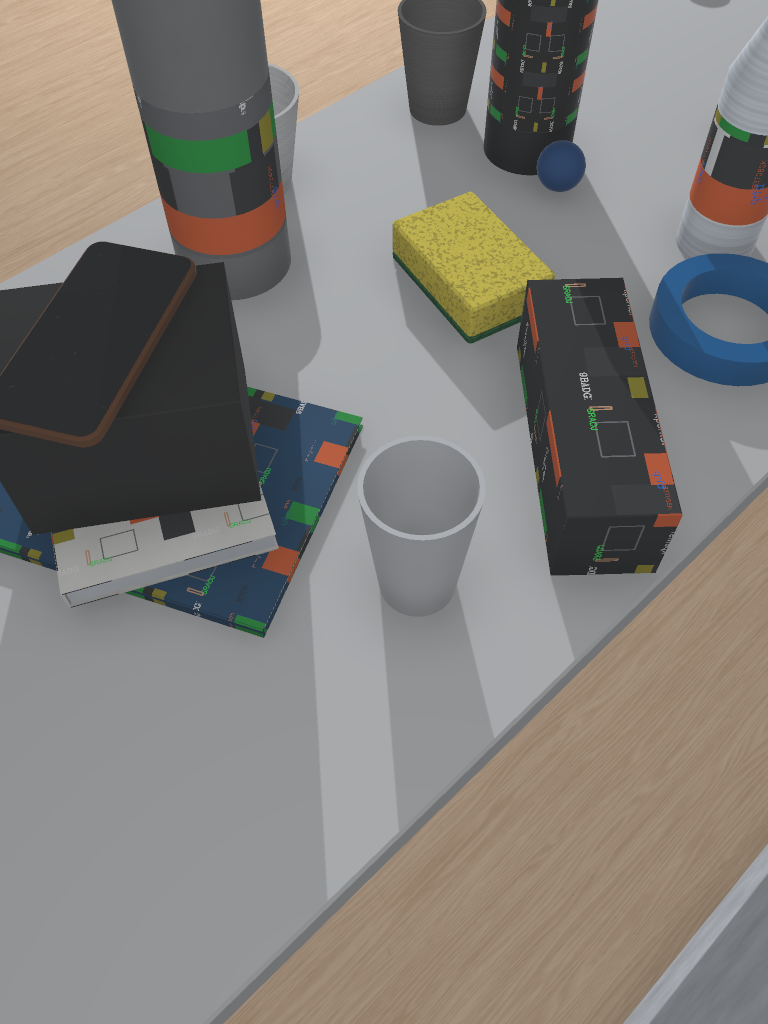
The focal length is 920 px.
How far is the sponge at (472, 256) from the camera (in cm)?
69.2
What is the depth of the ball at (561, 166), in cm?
70.4
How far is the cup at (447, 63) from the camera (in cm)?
77.7
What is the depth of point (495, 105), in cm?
74.7
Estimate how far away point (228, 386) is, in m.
0.49
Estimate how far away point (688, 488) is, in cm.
59.6
